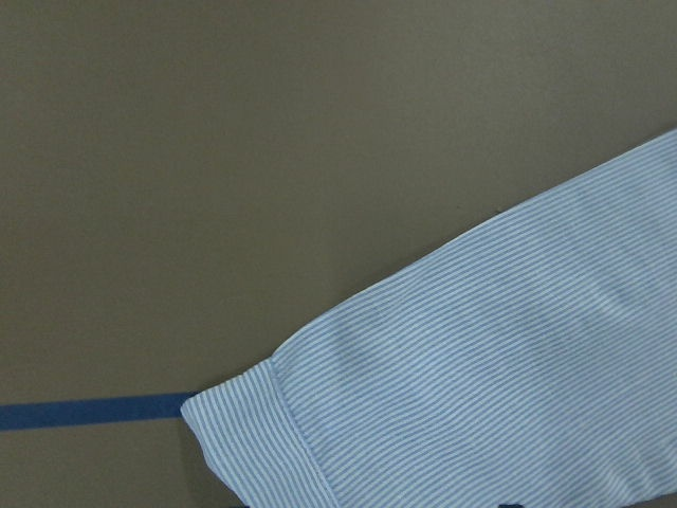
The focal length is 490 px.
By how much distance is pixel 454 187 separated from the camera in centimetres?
23.5

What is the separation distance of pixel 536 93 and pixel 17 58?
0.784ft

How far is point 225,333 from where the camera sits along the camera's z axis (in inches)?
8.24

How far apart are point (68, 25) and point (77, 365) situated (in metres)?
0.145

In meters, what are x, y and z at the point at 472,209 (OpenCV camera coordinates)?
(0.064, -0.023, 0.235)

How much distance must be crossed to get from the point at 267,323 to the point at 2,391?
10.6 cm

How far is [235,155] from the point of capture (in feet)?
0.715

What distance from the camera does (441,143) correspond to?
0.236 metres

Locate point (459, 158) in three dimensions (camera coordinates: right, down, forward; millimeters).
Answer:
(58, -48, 237)

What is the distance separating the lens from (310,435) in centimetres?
20.6

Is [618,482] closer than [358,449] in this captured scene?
No

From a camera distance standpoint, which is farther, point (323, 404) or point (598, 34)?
point (598, 34)

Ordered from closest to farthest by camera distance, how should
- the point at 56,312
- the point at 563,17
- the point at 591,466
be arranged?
the point at 56,312
the point at 591,466
the point at 563,17

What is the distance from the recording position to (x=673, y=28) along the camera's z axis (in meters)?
0.268

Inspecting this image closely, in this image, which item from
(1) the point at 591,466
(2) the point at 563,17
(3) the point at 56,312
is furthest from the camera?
(2) the point at 563,17

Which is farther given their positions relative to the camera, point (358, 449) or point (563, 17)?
point (563, 17)

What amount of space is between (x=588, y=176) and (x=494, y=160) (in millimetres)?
50

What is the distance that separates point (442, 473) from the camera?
0.214 m

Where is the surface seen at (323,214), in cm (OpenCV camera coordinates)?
(-0.7, -1.9, 22.2)

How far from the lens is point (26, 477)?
7.49 inches

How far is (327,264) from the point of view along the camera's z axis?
22.0cm

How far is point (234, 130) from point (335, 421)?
13.4 centimetres
